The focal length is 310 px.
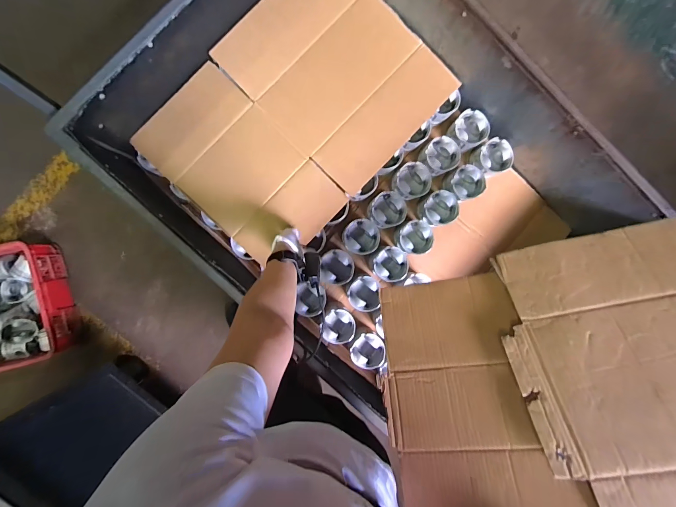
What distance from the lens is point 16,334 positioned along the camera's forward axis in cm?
102.9

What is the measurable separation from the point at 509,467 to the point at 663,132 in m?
1.692

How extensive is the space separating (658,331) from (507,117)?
22.26 inches

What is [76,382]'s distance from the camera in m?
0.906

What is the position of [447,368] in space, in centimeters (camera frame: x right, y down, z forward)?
(18.3, 19.2, 52.1)

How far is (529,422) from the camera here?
1.480 ft

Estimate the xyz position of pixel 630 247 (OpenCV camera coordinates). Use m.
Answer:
(0.481, -0.010, 0.512)

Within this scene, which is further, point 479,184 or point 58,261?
point 58,261

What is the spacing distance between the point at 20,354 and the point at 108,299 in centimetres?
30.4

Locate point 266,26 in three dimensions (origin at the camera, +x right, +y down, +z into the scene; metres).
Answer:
(-0.170, -0.540, 0.738)

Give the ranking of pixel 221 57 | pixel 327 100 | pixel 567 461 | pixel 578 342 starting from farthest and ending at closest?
pixel 327 100
pixel 221 57
pixel 578 342
pixel 567 461

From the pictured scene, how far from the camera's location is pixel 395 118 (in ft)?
2.786

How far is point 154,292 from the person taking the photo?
4.018 ft

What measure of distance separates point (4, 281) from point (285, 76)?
1.206 meters

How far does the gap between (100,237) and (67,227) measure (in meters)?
0.119

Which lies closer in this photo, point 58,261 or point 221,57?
point 221,57

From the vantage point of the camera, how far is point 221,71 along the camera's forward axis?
0.746m

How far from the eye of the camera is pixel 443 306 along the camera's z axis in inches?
22.45

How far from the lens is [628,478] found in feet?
1.306

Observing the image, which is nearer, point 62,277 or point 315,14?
point 315,14

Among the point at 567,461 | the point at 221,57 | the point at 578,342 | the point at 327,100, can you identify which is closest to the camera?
the point at 567,461

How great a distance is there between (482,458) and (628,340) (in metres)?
0.278

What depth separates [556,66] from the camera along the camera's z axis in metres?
1.297
